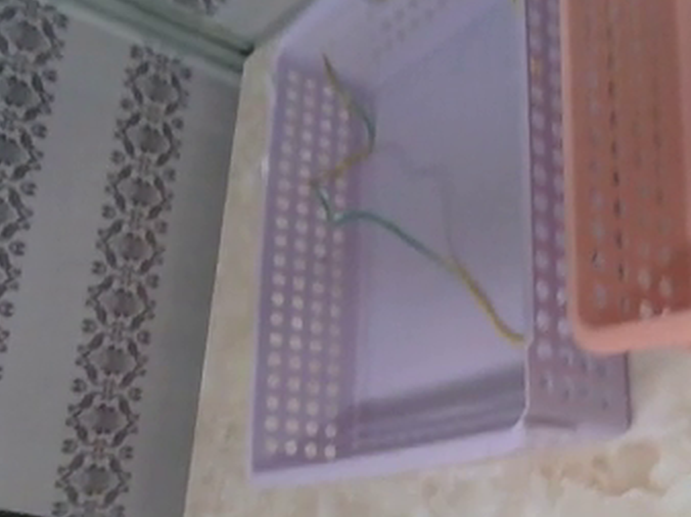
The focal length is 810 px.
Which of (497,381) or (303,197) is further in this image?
(303,197)

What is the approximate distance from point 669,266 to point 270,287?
0.952 ft

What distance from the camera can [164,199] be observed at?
89.8 cm

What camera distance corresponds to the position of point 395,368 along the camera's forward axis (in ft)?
1.807

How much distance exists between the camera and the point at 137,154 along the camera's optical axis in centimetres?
89.2

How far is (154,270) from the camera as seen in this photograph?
0.876 meters

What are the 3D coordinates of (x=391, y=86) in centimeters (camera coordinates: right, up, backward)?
(3.7, 13.1, -64.0)

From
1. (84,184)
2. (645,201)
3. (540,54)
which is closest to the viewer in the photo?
(645,201)

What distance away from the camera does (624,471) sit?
0.375 m

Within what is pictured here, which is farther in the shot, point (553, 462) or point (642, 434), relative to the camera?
point (553, 462)

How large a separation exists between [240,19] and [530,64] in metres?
0.582

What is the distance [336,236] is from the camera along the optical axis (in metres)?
0.612

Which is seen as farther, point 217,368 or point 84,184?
point 84,184

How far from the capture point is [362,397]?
0.571 m

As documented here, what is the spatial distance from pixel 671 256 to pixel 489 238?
0.151 m

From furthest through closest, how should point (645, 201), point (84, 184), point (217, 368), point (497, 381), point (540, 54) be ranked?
point (84, 184)
point (217, 368)
point (497, 381)
point (540, 54)
point (645, 201)

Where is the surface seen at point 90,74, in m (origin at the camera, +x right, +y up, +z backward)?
(-0.257, 0.184, -0.879)

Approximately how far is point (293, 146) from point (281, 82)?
4.9 cm

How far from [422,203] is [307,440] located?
0.598 feet

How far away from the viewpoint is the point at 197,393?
2.868ft

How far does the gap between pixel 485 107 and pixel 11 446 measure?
1.760ft

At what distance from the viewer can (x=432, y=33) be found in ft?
1.958

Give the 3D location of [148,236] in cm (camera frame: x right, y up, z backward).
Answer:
(-20.5, 2.1, -88.0)
